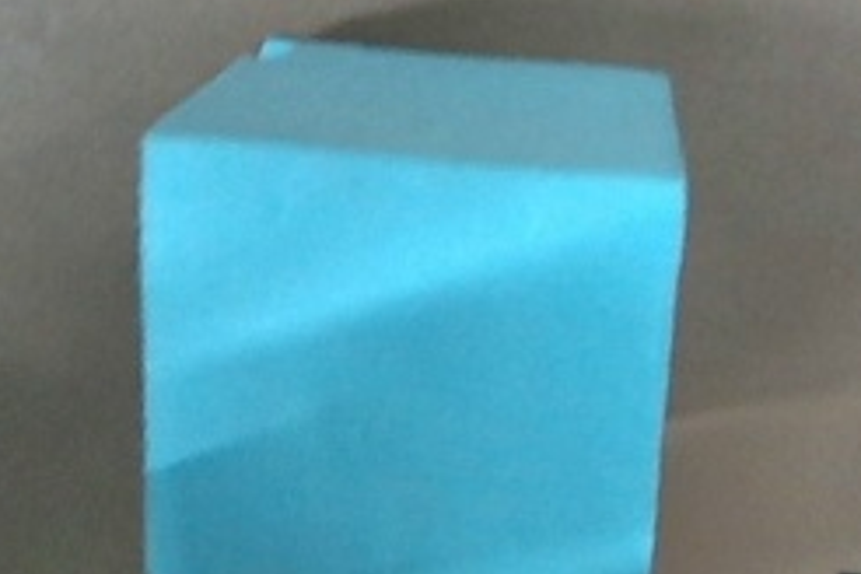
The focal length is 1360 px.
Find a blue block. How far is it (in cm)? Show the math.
Location: (407, 253)
Endpoints: (150, 312), (669, 362)
Size in the image = sqrt((669 - 150)^2 + (362 - 312)^2) = 521 px
Real size: about 6.0 cm
Distance = focal length * real size / size in the image = 1360 * 6.0 / 521 = 15.7 cm
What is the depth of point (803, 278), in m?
0.210
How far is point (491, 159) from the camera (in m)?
0.156
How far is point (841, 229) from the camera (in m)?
0.208
